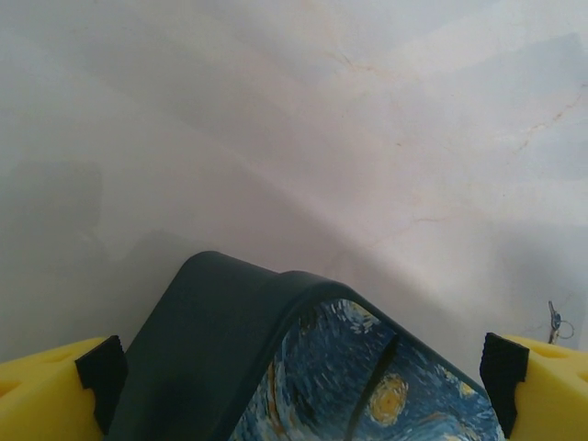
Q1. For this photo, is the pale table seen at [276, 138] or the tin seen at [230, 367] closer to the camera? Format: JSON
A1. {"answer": "tin"}

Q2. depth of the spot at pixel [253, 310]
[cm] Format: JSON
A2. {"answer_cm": 8.6}

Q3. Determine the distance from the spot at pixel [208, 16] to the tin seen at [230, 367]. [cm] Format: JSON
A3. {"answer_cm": 12.3}

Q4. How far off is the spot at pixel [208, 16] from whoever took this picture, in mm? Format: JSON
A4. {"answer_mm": 134}

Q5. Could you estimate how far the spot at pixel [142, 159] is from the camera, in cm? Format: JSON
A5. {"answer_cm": 12.4}

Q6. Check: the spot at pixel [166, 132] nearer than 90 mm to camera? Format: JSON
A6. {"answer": false}

